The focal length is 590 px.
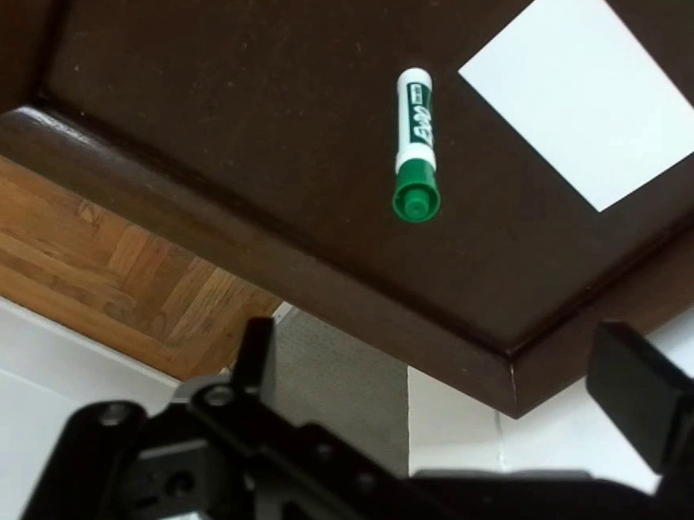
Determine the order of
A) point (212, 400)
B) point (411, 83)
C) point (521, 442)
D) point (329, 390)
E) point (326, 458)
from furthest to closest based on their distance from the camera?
point (329, 390), point (521, 442), point (411, 83), point (212, 400), point (326, 458)

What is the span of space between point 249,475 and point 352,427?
1739 mm

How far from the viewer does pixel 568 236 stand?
38.2 cm

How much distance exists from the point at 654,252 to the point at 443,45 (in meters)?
0.193

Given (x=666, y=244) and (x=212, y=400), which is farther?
(x=666, y=244)

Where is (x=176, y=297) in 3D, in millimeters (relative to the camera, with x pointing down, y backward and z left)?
(95, -1456, 431)

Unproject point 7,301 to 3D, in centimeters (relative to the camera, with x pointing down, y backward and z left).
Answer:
(11.0, -150.8, 89.7)

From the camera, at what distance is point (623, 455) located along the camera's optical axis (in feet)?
1.354

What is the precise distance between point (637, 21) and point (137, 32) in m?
0.256

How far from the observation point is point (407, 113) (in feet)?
0.929

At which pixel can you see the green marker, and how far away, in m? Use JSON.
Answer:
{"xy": [416, 142], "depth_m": 0.261}

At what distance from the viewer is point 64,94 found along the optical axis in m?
0.341

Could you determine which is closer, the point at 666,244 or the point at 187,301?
the point at 666,244

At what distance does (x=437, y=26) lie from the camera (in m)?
0.304

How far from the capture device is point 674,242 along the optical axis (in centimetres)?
37.3

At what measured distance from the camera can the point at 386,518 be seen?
7.6cm

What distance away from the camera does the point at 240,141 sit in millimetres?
354

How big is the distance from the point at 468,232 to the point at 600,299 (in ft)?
0.337
